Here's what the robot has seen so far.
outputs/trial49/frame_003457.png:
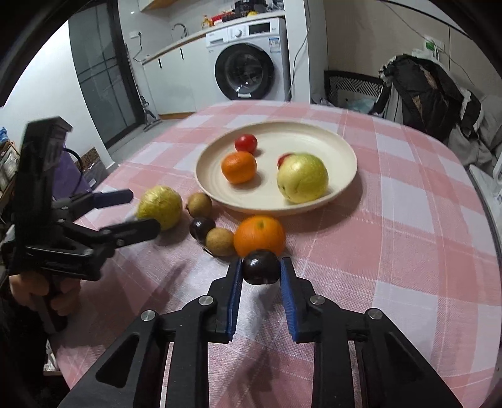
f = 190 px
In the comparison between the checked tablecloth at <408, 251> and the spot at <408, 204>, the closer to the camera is the checked tablecloth at <408, 251>.
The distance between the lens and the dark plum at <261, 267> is 11.2cm.
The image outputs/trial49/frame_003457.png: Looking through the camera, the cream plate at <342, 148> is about 22.1cm away.
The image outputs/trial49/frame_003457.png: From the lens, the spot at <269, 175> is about 22.6cm away.
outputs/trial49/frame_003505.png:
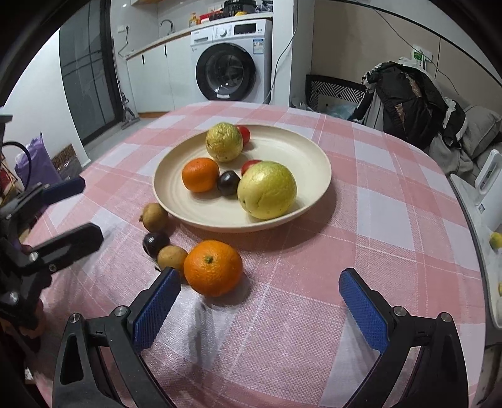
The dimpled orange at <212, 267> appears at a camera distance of 11.2cm.
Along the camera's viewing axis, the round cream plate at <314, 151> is 21.9cm out.
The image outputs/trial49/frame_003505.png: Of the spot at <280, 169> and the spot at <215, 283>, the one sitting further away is the spot at <280, 169>.
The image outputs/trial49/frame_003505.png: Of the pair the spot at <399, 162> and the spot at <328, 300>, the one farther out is the spot at <399, 162>.
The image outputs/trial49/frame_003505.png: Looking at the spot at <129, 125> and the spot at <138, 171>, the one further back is the spot at <129, 125>.
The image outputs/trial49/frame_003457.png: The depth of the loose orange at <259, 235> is 13.6cm.
